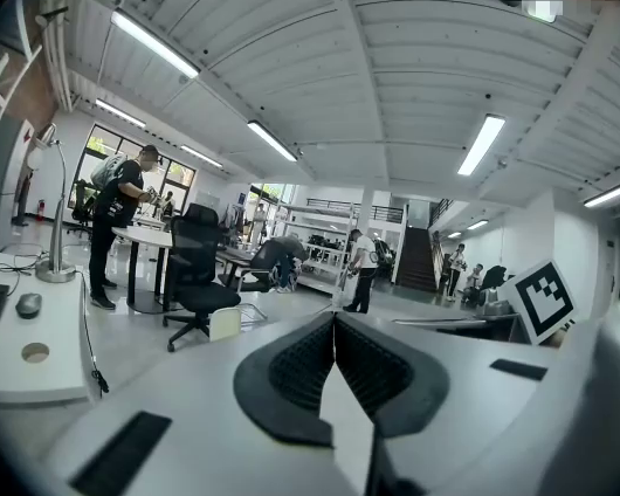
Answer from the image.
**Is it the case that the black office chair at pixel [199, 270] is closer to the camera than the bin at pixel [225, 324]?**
nope

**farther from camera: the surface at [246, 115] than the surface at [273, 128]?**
nope

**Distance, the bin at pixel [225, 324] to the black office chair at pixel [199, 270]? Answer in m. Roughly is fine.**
0.9 m

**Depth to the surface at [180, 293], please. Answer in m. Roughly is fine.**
1.2 m

